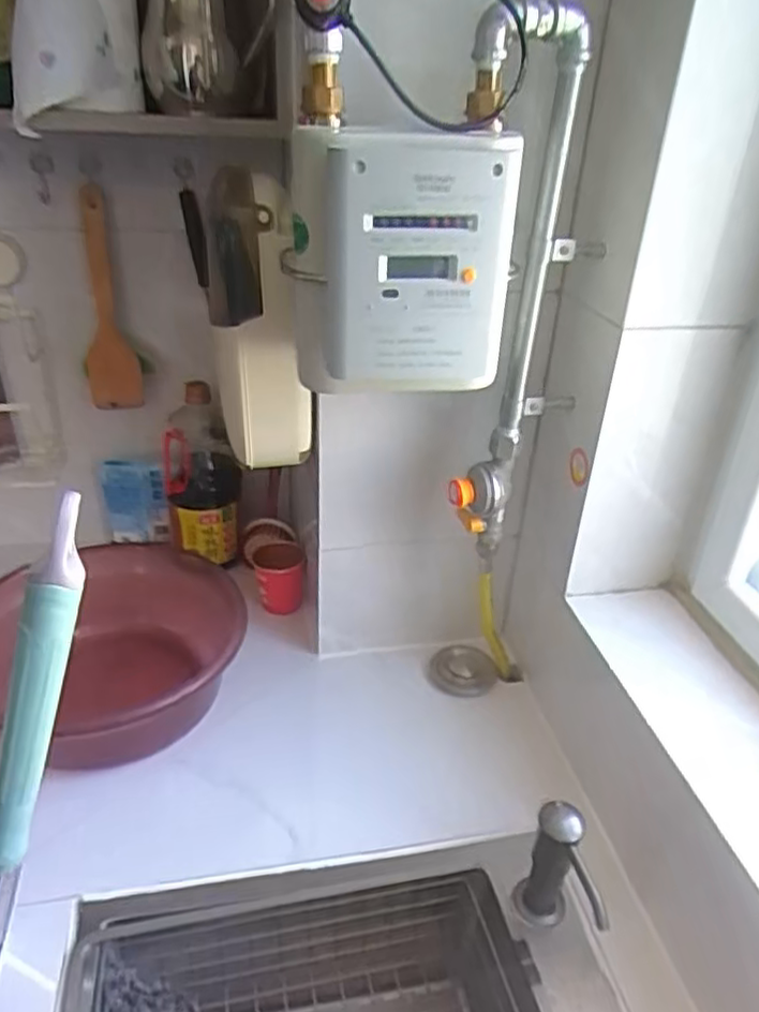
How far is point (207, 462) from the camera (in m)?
0.990
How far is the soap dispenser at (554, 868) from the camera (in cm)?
61.1
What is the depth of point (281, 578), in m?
0.971
